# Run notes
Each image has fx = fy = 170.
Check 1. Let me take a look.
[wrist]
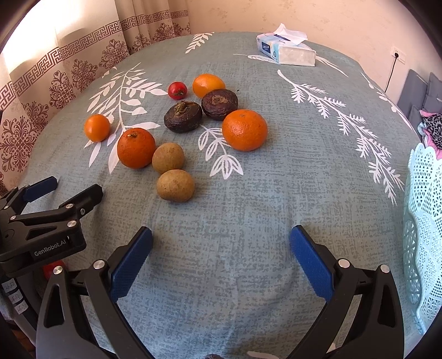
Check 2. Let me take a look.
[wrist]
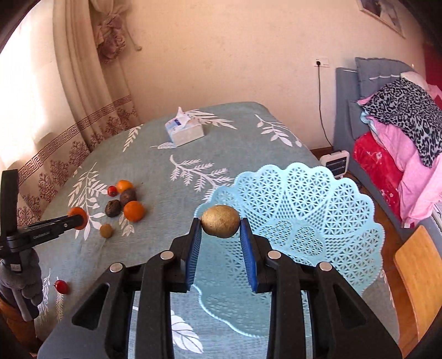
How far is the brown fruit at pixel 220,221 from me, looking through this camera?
The brown fruit at pixel 220,221 sits 116 millimeters from the camera.
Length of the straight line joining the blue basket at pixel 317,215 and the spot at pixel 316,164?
distance from the blue basket at pixel 317,215 to the spot at pixel 316,164 is roughly 138 millimeters
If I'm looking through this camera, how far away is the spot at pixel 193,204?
The spot at pixel 193,204 has a depth from the camera of 291 millimeters.
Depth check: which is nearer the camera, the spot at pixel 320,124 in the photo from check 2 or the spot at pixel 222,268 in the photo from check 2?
Of the spot at pixel 320,124 in the photo from check 2 and the spot at pixel 222,268 in the photo from check 2, the one in front from the camera's view is the spot at pixel 222,268 in the photo from check 2.
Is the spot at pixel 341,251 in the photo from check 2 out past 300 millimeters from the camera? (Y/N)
N
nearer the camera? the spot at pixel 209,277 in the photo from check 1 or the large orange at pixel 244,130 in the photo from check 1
Looking at the spot at pixel 209,277 in the photo from check 1 and the large orange at pixel 244,130 in the photo from check 1, the camera sits closer to the spot at pixel 209,277 in the photo from check 1.
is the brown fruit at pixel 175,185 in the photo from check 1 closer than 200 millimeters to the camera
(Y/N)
Y
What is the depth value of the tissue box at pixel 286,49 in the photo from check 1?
Measured from the camera, the tissue box at pixel 286,49 in the photo from check 1 is 237 millimeters away.
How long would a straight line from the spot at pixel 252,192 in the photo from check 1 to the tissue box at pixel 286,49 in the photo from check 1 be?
Measured in 3D, the distance from the spot at pixel 252,192 in the photo from check 1 to the tissue box at pixel 286,49 in the photo from check 1 is 303 millimeters.
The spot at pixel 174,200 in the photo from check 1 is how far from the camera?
Judging by eye, the spot at pixel 174,200 in the photo from check 1 is 118 millimeters from the camera.
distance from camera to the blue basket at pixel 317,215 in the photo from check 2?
The depth of the blue basket at pixel 317,215 in the photo from check 2 is 202 millimeters.
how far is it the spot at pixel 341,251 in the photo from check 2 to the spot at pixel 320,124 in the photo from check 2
The direct distance between the spot at pixel 341,251 in the photo from check 2 and the spot at pixel 320,124 in the photo from check 2 works out to 1599 millimeters.
